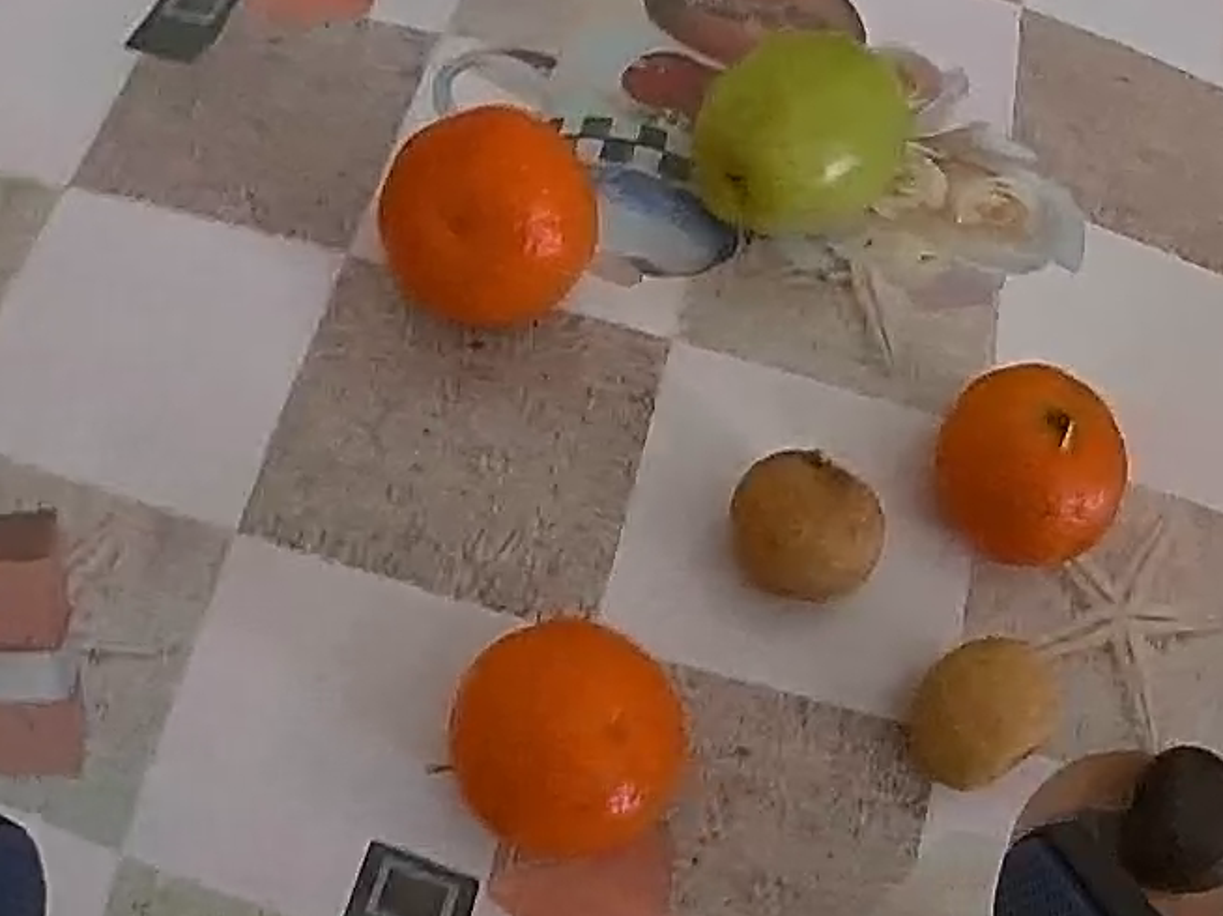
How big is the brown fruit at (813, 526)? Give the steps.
True size ~ 2.6 cm
Endpoints: (732, 526), (883, 526)
Size in pixels = 883 - 732 = 151 px
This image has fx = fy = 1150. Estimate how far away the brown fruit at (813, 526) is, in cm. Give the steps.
Depth = focal length * true size / size in pixels = 1150 * 2.6 / 151 = 19.8 cm
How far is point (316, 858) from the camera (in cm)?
18.5
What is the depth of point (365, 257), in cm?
22.8
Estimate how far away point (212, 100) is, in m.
0.241
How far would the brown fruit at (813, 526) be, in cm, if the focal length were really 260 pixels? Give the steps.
Depth = focal length * true size / size in pixels = 260 * 2.6 / 151 = 4.5 cm
